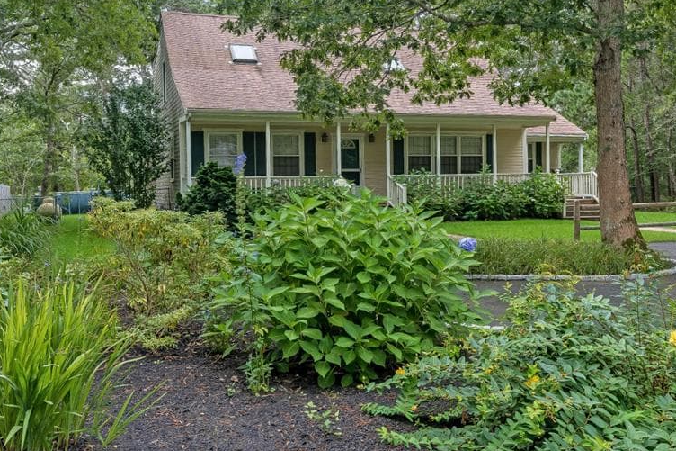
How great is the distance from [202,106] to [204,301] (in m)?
12.7

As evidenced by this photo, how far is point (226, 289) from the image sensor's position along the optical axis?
3.78 meters

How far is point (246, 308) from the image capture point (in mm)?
3604

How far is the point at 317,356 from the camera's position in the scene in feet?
11.0

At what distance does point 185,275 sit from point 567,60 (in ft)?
21.3

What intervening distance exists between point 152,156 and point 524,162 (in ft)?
37.8

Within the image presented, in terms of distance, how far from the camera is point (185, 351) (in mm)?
4122

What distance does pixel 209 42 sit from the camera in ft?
63.8

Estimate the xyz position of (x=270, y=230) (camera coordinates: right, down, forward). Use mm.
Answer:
(-391, 23, 3784)

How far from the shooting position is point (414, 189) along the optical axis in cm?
1784

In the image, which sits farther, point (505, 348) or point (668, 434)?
point (505, 348)

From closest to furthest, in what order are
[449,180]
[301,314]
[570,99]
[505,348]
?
[505,348] < [301,314] < [449,180] < [570,99]

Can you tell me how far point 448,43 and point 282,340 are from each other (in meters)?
8.77

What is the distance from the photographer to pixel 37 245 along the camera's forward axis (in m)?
6.71

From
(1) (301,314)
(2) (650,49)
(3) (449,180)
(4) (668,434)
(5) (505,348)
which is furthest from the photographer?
(3) (449,180)

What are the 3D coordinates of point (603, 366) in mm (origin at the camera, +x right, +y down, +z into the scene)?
(1070, 569, 2494)

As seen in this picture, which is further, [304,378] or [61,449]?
[304,378]

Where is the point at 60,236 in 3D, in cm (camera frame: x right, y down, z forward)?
(-408, 15, 986)

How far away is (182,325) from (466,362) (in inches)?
93.0

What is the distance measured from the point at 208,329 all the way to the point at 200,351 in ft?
0.60

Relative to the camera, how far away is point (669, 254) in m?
10.6

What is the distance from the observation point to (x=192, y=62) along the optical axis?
18469mm

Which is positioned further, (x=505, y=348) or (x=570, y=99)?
(x=570, y=99)
